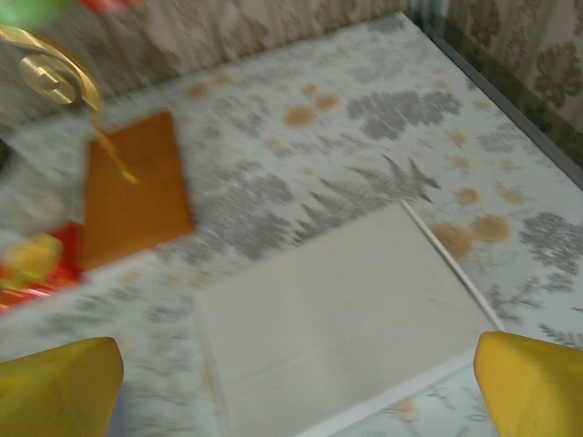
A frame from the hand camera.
How far must you still advance to be level with the white sheet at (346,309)? Give it in cm. Answer: 13.9 cm
In which lateral direction, left or right, does the white sheet sit relative to the gripper? Answer: right
